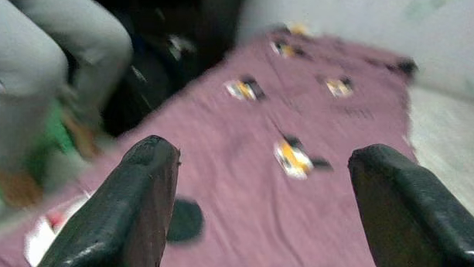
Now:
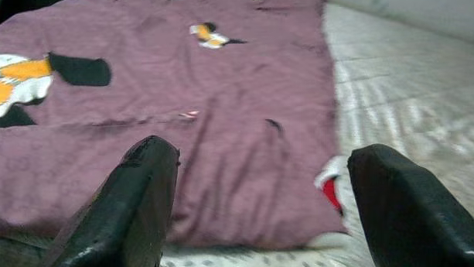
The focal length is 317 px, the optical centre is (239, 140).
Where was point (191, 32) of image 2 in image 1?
[276, 153]
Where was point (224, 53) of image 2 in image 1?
[309, 186]
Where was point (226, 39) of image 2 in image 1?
[310, 161]
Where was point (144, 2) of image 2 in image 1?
[232, 111]
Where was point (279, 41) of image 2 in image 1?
hidden
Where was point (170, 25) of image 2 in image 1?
[256, 145]
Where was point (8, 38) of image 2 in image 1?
hidden
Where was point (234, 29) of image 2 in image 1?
[318, 146]
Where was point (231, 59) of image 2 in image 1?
[317, 195]
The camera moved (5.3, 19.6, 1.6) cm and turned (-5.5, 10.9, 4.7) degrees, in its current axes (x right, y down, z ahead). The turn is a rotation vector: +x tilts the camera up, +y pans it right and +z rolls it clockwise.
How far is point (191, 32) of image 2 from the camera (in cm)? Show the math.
In image 1: (276, 153)
Lens distortion: small
Corrected for the turn = (276, 153) rotated by (5.5, -10.9, -4.7) degrees = (215, 122)
Shift in y = 122 - 32 = 90 px
Pixels from centre = 122 - 140 = -18 px
Depth = (focal length * move down - pixels from centre * move ahead) / shift = (317 * 19.6 - (-18) * 1.6) / 90 = (6213.2 - (-28.8)) / 90 = 6242 / 90 = 69.4 cm
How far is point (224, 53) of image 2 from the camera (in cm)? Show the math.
In image 1: (309, 186)
Lens distortion: small
Corrected for the turn = (309, 186) rotated by (5.5, -10.9, -4.7) degrees = (249, 151)
Shift in y = 151 - 53 = 98 px
Pixels from centre = 151 - 140 = 11 px
Depth = (focal length * move down - pixels from centre * move ahead) / shift = (317 * 19.6 - 11 * 1.6) / 98 = (6213.2 - 17.6) / 98 = 6195.6 / 98 = 63.2 cm
